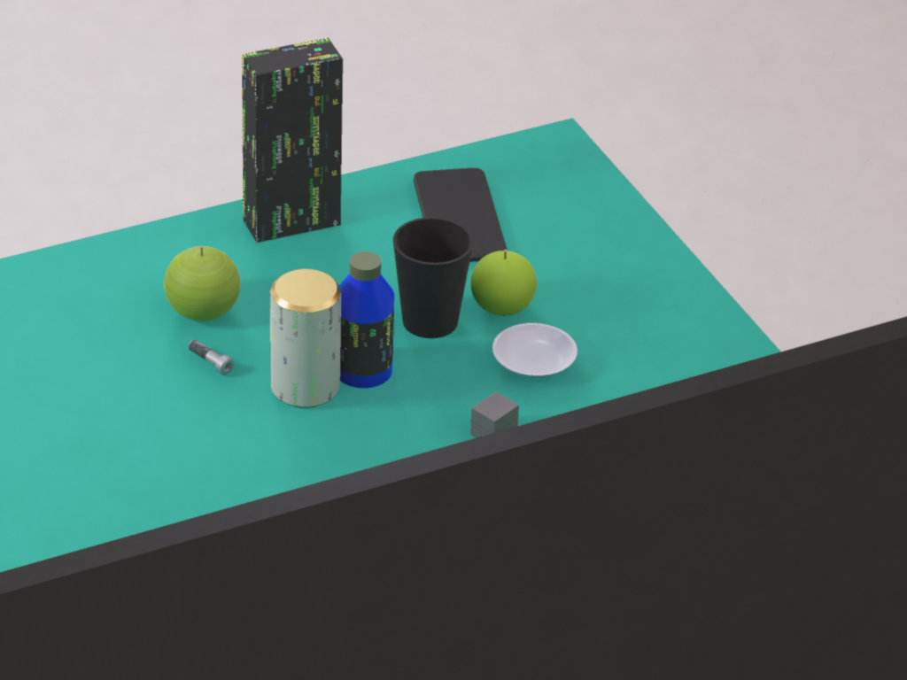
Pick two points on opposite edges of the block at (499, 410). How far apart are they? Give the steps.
Actual size: about 4.6 cm
Edge pixels: (471, 418), (518, 405)
Apparent size = sqrt((518 - 471)^2 + (418 - 405)^2) = 49 px
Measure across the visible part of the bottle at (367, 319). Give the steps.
Actual size: about 5.0 cm
Edge pixels: (341, 320), (394, 319)
Apparent size = sqrt((394 - 341)^2 + (320 - 319)^2) = 53 px
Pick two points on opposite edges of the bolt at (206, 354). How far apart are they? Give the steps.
Actual size: about 4.9 cm
Edge pixels: (190, 344), (231, 369)
Apparent size = sqrt((231 - 190)^2 + (369 - 344)^2) = 48 px
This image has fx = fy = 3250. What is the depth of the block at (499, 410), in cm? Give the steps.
Distance = focal length * actual size / apparent size = 3250 * 4.6 / 49 = 305.1 cm
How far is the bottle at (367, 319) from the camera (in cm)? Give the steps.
Distance = focal length * actual size / apparent size = 3250 * 5.0 / 53 = 306.6 cm
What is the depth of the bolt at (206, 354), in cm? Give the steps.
Distance = focal length * actual size / apparent size = 3250 * 4.9 / 48 = 331.8 cm
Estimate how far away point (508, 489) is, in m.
2.235
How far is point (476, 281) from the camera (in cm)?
320.4
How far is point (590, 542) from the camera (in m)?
2.305
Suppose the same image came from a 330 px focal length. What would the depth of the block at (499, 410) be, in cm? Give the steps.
Distance = focal length * actual size / apparent size = 330 * 4.6 / 49 = 31.0 cm
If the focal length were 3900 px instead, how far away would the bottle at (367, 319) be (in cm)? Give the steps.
Distance = focal length * actual size / apparent size = 3900 * 5.0 / 53 = 367.9 cm
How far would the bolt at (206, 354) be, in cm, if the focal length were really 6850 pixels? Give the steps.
Distance = focal length * actual size / apparent size = 6850 * 4.9 / 48 = 699.3 cm
